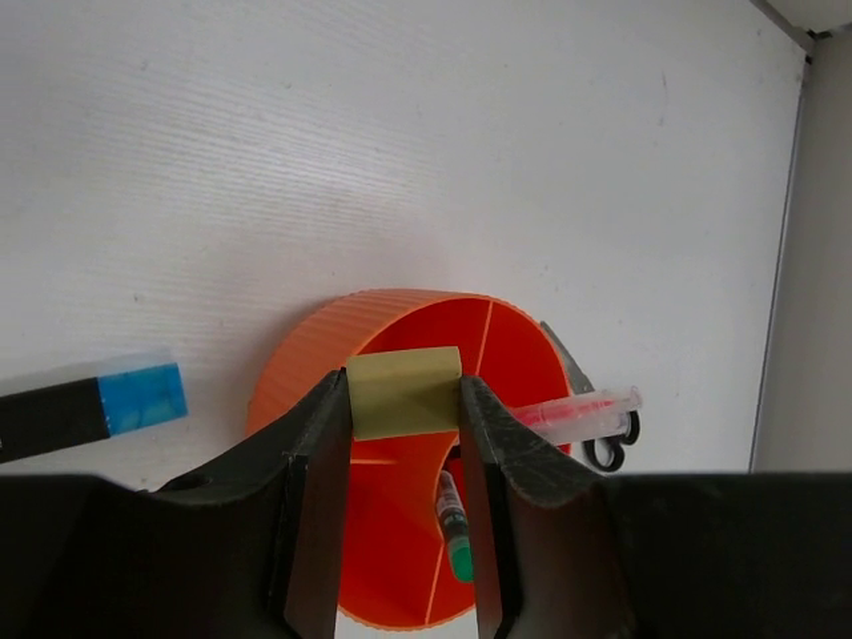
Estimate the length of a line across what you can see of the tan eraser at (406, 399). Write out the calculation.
True size ≈ 2.3 cm
Edge pixels: (402, 350), (410, 434)
Apparent size = √((410 − 402)² + (434 − 350)²) = 84 px
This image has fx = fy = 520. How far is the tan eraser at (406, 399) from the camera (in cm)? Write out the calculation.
Depth = focal length × true size / apparent size = 520 × 2.3 / 84 = 14.2 cm
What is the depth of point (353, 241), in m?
0.29
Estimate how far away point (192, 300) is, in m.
0.25
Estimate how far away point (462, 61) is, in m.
0.32
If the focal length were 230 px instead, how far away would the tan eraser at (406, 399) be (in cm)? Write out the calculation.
Depth = focal length × true size / apparent size = 230 × 2.3 / 84 = 6.3 cm
